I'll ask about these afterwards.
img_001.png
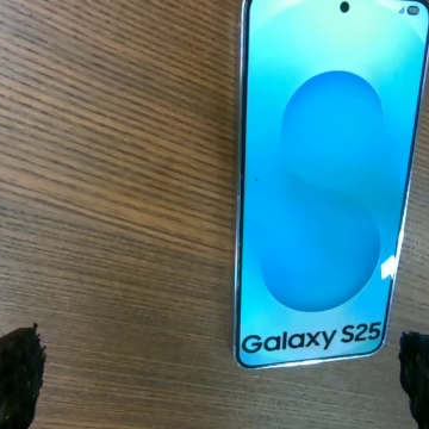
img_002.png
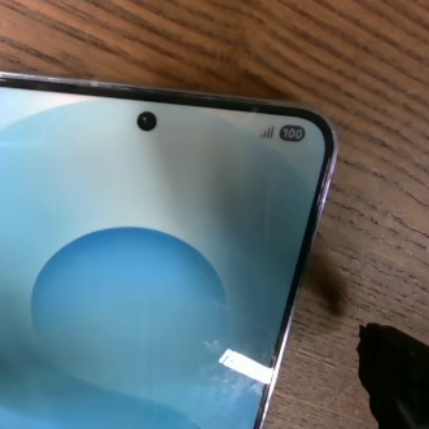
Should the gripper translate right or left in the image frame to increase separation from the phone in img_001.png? left
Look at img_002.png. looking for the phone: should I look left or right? left
